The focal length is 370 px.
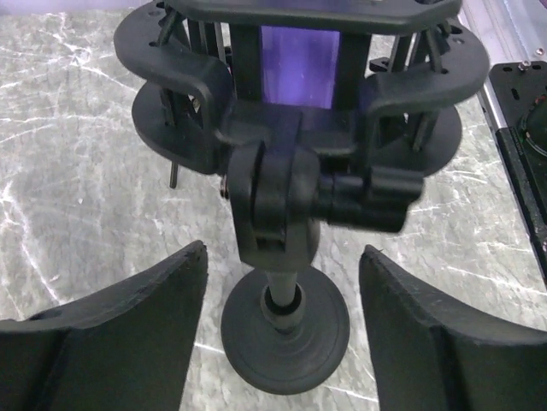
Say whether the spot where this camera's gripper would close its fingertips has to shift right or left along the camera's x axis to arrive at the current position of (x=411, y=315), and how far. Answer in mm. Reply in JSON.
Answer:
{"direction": "right", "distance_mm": 26}

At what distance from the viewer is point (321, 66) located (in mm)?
109

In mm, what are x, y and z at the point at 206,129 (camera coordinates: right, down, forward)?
(-16, -18, 92)

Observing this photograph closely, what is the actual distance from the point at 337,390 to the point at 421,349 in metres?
0.26

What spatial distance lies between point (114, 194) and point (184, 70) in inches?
12.75

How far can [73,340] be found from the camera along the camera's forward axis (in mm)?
63

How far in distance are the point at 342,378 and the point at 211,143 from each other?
27.3 centimetres

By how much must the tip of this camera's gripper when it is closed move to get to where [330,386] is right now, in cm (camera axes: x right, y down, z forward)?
(4.3, 13.2, 15.2)

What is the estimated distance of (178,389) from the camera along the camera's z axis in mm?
116

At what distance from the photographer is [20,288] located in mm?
348

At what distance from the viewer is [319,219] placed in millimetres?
72

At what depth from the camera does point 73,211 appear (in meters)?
0.38

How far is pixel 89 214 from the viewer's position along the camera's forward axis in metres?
0.37

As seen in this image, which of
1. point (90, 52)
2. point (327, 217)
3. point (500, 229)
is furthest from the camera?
point (90, 52)

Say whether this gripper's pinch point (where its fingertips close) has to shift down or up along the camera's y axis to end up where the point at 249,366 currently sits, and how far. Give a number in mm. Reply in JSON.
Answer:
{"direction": "down", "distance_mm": 112}

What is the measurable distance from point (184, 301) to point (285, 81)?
0.08 metres

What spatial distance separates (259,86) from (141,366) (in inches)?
3.15

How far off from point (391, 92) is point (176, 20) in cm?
5.9

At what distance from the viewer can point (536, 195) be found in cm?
34.9

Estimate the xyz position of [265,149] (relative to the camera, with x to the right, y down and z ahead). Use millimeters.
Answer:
(-1, -11, 75)

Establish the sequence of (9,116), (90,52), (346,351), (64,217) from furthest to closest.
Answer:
(90,52) → (9,116) → (64,217) → (346,351)

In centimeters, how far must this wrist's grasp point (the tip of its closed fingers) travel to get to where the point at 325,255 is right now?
20.1

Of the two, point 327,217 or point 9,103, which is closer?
point 327,217

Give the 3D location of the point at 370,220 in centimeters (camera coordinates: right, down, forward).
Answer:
(1.9, 0.3, 6.9)

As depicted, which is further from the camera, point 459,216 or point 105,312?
point 459,216

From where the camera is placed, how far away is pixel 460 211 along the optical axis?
1.159ft
